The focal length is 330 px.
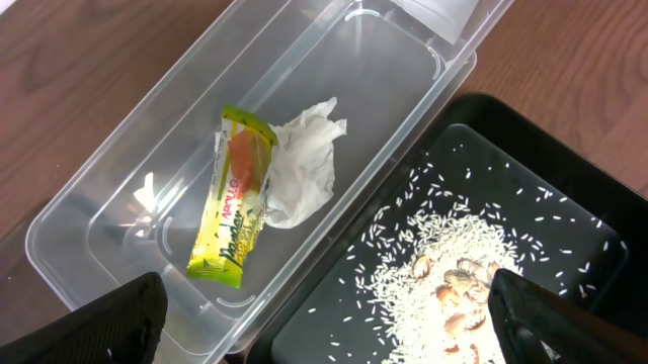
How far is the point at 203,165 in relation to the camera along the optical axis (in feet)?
0.95

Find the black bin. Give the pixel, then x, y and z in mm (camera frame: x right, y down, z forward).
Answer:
(567, 222), at (195, 34, 257)

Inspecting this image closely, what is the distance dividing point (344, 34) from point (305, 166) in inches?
5.45

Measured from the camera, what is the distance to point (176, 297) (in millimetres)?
267

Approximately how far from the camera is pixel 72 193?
0.631ft

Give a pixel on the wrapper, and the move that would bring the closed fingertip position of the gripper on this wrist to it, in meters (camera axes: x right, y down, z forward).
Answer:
(241, 206), offset (-0.058, -0.016, 0.144)

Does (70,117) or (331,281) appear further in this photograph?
(70,117)

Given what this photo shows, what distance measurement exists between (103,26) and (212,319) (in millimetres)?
309

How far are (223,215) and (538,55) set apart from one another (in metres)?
0.30

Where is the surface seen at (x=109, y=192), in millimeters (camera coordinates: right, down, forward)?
(-140, 8, 216)

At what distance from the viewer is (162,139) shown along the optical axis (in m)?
0.23

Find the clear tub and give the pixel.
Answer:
(133,202)

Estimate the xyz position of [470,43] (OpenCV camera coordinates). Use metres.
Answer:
(0.085, -0.078, 0.185)

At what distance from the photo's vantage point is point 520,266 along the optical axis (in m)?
0.25

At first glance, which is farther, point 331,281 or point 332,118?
point 332,118

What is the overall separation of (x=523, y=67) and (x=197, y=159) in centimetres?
30.0

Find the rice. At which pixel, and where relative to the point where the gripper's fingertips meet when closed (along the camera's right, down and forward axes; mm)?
(444, 273), offset (97, 38, 160)

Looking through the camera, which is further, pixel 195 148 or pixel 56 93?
pixel 56 93

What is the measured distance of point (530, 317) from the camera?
0.242ft

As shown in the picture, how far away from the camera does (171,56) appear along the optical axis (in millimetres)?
319

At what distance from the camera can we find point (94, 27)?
0.33 meters
